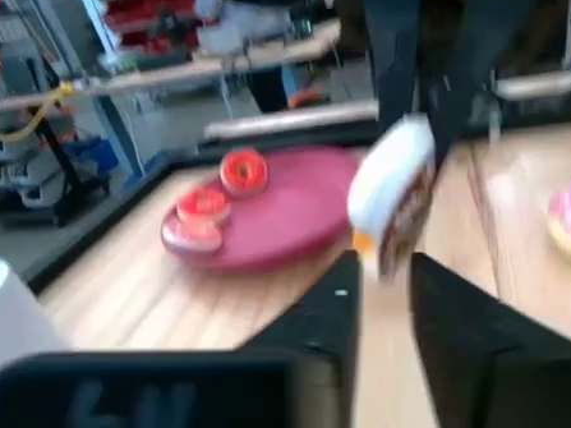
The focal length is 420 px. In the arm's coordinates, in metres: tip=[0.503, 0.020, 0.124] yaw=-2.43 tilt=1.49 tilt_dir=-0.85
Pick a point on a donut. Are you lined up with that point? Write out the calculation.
Donut: at (392, 211)
Spot straight below the gripper: (386, 274)
Error right in the image ~ 0.004 m
Error up in the image ~ 0.006 m
Image right, in the arm's axes = (cos(yaw), sin(yaw)) = (cos(-2.43), sin(-2.43)) = (-0.757, -0.653)
Image up, in the arm's axes = (-sin(yaw), cos(yaw)) = (0.653, -0.757)
Move = error right * image right + error up * image up = 0.004 * (-0.757, -0.653) + 0.006 * (0.653, -0.757) = (0.001, -0.007) m
Goal = tip + move = (0.503, 0.020) + (0.001, -0.007) = (0.504, 0.013) m
Length of the move = sqrt(0.001**2 + (-0.007)**2) = 0.007 m
Lined up (within 0.02 m)? 0.007 < 0.02, so yes
